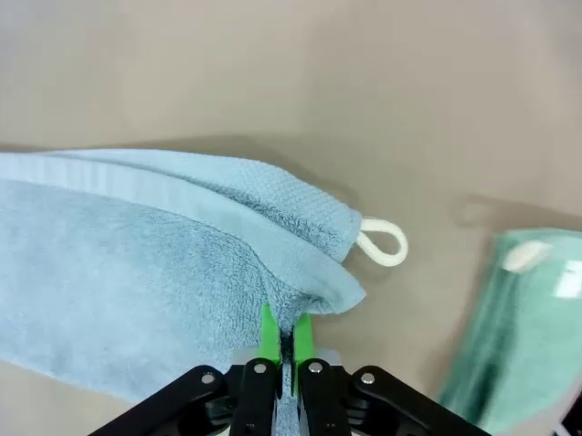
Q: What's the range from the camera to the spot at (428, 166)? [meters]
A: 0.178 m
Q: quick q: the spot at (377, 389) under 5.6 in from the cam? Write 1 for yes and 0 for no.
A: 1
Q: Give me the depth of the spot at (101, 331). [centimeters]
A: 17.2 cm
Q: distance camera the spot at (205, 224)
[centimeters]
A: 15.8 cm
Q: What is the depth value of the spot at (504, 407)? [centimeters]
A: 18.9 cm
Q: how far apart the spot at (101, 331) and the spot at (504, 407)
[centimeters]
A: 29.4 cm
